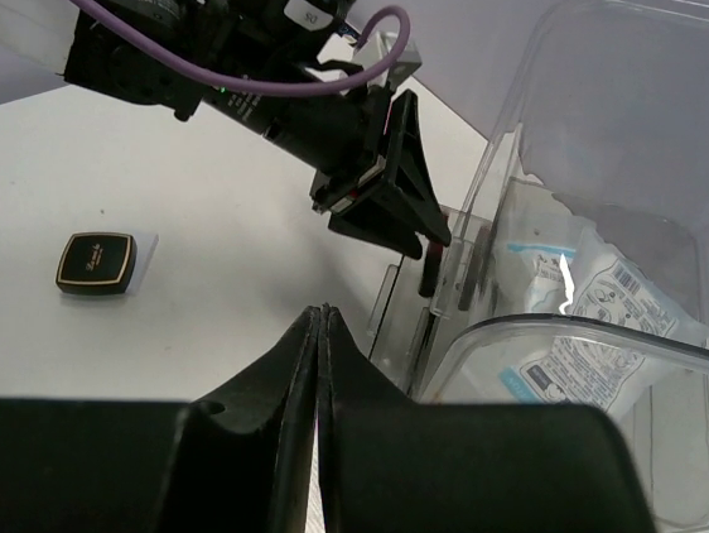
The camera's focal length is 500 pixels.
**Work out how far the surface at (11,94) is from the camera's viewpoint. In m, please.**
Approximately 0.678 m

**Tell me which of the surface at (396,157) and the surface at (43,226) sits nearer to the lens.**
The surface at (396,157)

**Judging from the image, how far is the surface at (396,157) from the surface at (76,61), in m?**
Approximately 0.204 m

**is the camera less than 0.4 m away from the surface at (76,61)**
Yes

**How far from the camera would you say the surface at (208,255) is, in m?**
Approximately 0.541 m

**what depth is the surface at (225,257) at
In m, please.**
Approximately 0.542 m

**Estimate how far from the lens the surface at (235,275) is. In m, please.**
Approximately 0.529 m

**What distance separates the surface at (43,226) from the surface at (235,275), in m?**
Approximately 0.228 m

